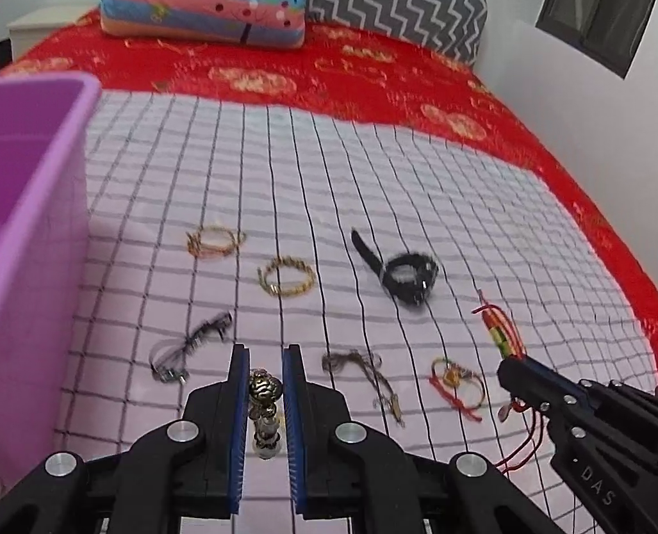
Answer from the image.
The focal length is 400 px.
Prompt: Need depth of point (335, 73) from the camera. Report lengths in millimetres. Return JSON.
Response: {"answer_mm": 1069}

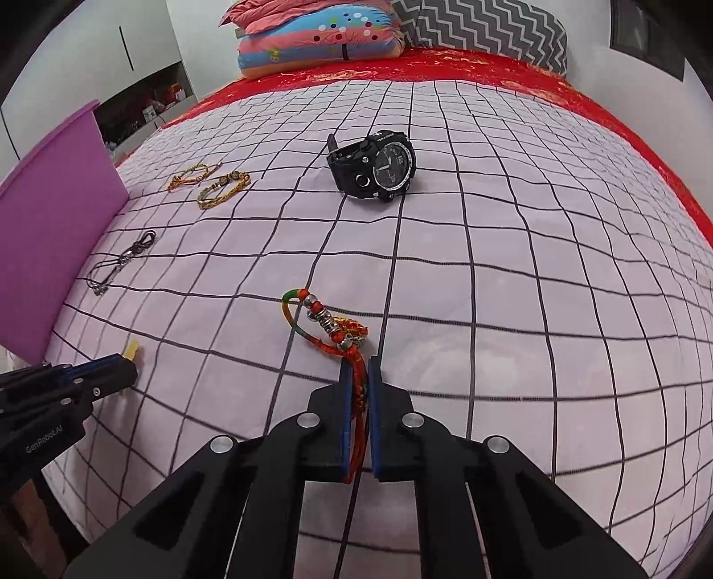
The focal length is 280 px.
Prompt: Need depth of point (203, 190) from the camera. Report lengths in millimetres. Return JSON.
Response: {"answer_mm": 248}

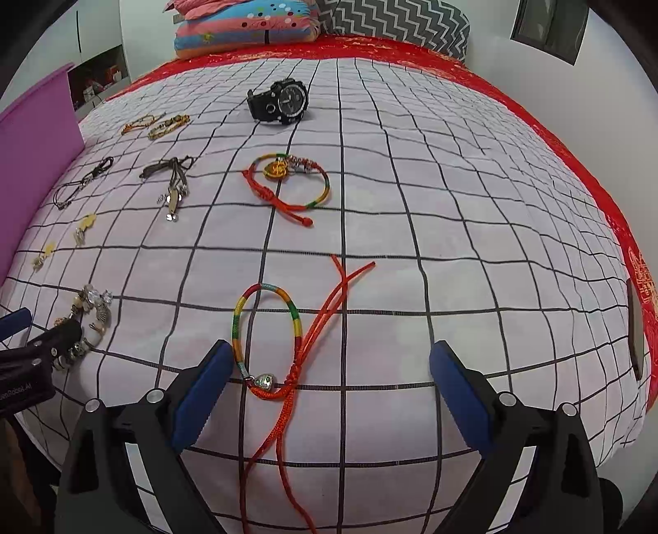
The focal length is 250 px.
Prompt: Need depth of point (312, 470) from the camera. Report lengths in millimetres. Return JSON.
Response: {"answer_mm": 91}

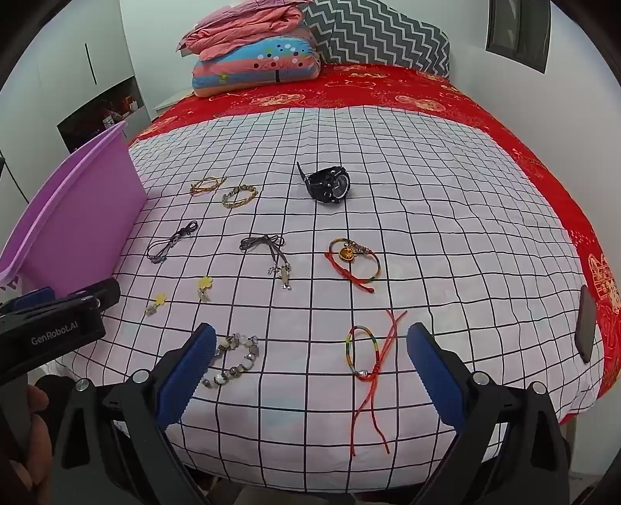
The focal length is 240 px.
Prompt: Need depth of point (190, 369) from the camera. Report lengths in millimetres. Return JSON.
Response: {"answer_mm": 79}

